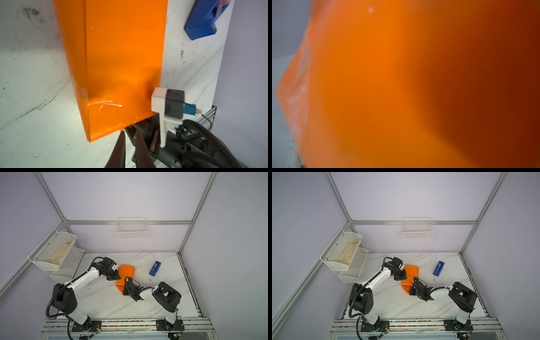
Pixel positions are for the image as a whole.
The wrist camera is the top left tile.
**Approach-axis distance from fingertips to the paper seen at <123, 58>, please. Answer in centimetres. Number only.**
6.4

